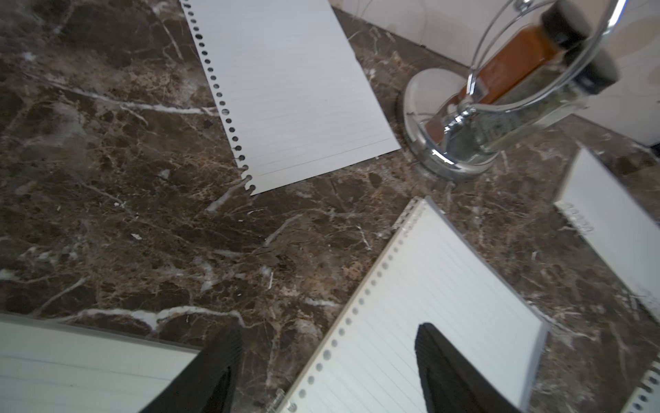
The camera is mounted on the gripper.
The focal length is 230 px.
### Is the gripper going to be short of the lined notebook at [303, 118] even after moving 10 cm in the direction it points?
Yes

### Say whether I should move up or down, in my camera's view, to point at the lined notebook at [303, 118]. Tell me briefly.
Should be up.

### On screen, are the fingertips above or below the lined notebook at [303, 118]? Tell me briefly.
In the image, the fingertips are below the lined notebook at [303, 118].

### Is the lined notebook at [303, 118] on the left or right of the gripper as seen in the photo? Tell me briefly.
Looks like left.

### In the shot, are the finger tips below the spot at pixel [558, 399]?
No.

